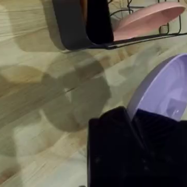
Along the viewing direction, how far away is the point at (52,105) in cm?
In camera coordinates, the point at (52,105) has a depth of 39.3 centimeters.
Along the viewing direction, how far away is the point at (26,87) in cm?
In camera coordinates, the point at (26,87) has a depth of 35.5 centimeters.
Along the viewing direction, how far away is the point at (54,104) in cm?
In camera coordinates, the point at (54,104) has a depth of 39.6 centimeters.
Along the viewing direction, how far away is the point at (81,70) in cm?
In camera coordinates, the point at (81,70) has a depth of 43.8 centimeters.
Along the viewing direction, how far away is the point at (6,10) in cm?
In camera coordinates, the point at (6,10) has a depth of 32.9 centimeters.
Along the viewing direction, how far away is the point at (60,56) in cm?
In camera coordinates, the point at (60,56) has a depth of 40.1 centimeters.
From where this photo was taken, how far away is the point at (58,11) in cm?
The range from the camera to the point at (58,11) is 33.8 centimeters.
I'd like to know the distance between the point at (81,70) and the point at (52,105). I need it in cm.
Measured point to point, the point at (81,70) and the point at (52,105) are 10.7 centimeters apart.
